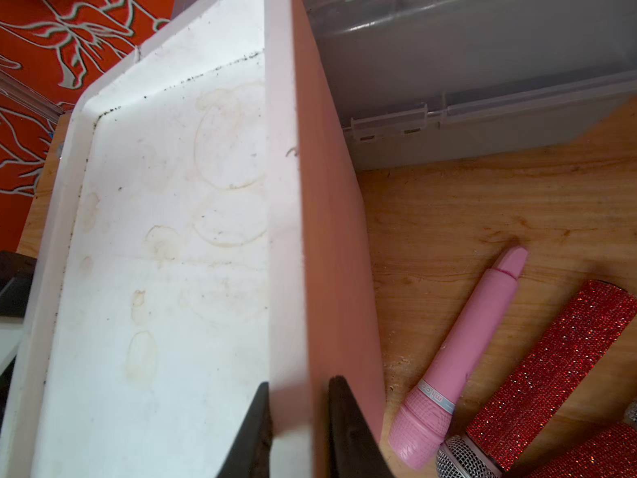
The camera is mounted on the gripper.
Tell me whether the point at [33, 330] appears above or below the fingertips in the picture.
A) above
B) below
A
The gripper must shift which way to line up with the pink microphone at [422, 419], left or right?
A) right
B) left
A
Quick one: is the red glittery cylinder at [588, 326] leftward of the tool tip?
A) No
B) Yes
A
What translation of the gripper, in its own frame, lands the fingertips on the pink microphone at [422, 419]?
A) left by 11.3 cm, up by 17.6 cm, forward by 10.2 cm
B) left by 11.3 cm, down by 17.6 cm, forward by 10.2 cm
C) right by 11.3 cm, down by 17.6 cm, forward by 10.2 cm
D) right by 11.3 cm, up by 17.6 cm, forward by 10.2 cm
C
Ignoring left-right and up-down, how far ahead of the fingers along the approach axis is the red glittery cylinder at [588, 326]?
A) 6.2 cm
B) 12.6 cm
B
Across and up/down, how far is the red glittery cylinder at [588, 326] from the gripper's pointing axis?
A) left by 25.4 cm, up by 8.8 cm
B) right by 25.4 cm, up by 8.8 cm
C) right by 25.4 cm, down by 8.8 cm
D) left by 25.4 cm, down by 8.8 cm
C
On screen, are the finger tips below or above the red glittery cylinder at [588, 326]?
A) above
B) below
B
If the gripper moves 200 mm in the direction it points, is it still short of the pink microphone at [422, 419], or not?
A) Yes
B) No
B
